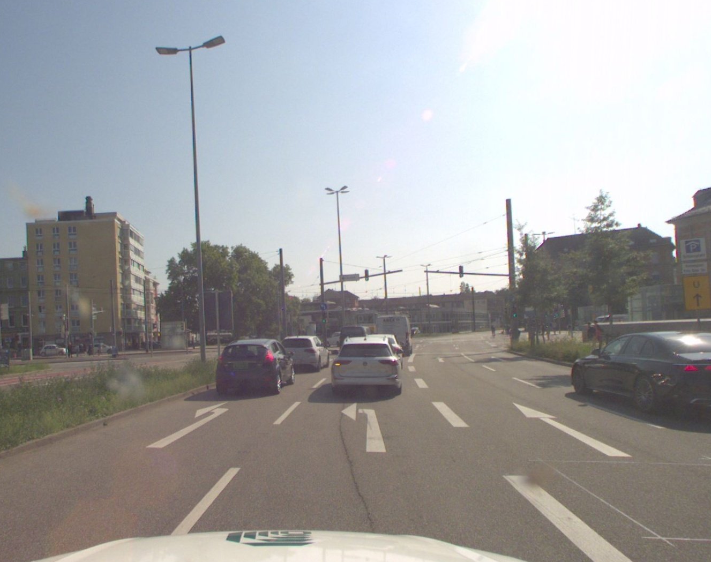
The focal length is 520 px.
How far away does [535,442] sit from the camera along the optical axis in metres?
7.49

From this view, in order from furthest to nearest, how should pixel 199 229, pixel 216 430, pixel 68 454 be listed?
pixel 199 229
pixel 216 430
pixel 68 454

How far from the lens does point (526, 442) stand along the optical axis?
7.48m

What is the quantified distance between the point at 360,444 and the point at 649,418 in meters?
5.42

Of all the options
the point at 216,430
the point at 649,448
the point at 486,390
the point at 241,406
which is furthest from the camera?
the point at 486,390

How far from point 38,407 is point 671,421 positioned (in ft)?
33.9

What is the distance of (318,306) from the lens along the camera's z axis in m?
40.0

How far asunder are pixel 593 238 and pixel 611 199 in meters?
1.52

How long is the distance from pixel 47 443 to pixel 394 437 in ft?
16.4

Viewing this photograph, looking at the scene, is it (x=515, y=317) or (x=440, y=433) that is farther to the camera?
(x=515, y=317)

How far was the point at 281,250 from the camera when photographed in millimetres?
34786

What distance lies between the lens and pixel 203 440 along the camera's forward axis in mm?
7128

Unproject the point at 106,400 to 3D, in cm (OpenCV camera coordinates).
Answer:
(-491, 229, 937)

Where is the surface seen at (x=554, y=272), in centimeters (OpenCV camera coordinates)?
(1085, -31, 3215)

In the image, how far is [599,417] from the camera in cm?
976

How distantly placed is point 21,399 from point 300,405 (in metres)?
5.56

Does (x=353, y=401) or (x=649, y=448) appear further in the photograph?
(x=353, y=401)

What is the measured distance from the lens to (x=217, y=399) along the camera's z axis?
1198 cm

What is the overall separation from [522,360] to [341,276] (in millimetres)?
17149

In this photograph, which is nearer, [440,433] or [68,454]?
[68,454]

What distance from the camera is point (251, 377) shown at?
41.2 feet

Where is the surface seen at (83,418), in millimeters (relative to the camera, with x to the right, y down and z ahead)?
(-4607, 2267, 7970)

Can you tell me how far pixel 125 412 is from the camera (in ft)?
30.2
